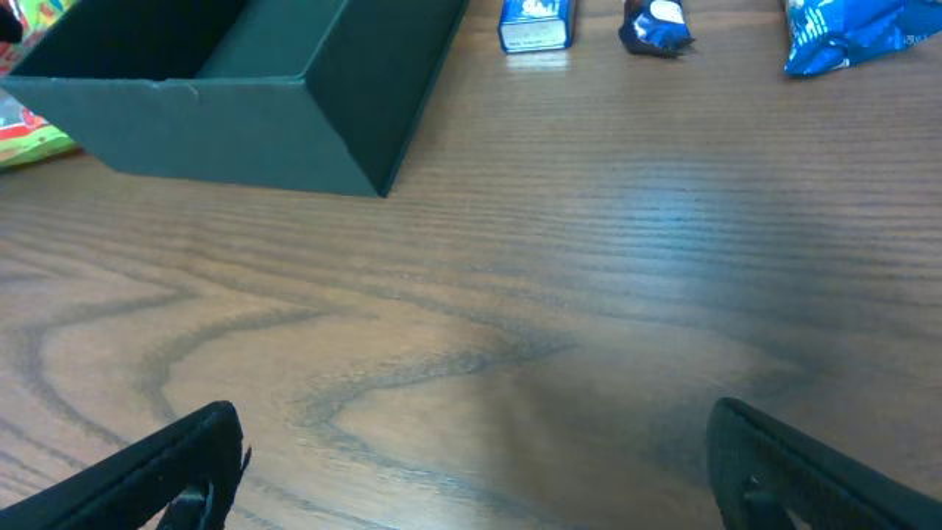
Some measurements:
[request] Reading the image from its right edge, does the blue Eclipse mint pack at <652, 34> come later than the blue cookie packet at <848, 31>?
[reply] yes
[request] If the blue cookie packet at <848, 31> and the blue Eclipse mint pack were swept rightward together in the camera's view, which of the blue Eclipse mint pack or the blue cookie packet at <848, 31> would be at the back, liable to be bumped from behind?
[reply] the blue Eclipse mint pack
